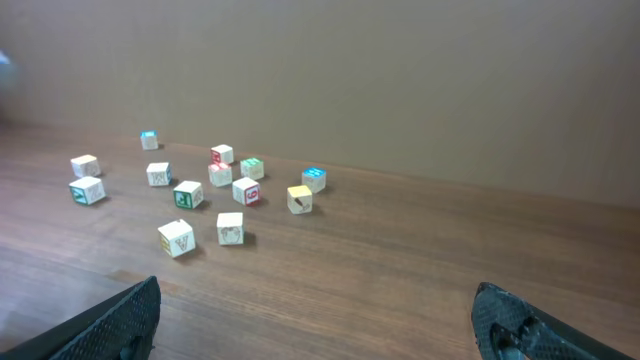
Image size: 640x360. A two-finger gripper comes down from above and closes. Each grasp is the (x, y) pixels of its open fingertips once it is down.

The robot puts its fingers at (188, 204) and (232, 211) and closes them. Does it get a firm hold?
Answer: No

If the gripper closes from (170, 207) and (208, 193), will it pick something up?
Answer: Yes

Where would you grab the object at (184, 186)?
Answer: [[167, 203], [210, 196]]

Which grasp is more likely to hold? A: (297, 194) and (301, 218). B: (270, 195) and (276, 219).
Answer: A

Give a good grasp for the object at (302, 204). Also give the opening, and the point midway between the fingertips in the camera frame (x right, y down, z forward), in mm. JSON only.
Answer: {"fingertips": [[280, 205], [318, 205]], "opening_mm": 57, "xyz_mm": [-26, 40, 490]}

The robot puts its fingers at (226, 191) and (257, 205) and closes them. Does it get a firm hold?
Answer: Yes

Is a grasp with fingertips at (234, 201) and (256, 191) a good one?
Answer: Yes

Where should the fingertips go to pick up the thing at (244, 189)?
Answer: [[230, 204], [264, 190]]

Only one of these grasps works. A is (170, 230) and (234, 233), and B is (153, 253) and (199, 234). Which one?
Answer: B

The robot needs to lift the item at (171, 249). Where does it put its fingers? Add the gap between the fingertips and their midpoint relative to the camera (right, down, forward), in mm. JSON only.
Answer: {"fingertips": [[156, 253], [198, 236]], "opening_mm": 53, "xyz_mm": [-169, 80, 394]}

